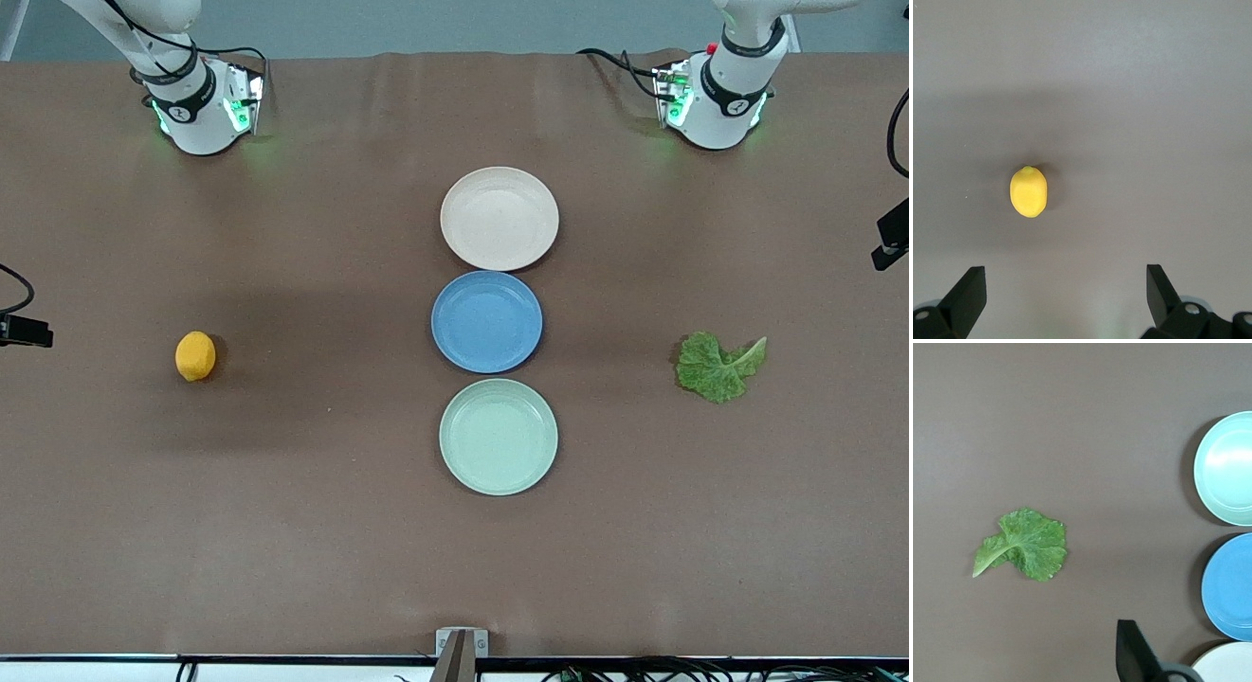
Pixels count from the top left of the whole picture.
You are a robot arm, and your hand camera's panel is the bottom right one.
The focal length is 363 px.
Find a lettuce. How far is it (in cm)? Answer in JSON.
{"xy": [1022, 545], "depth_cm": 62.5}
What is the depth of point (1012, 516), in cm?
62.9
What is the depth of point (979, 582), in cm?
64.0
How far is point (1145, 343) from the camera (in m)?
0.625
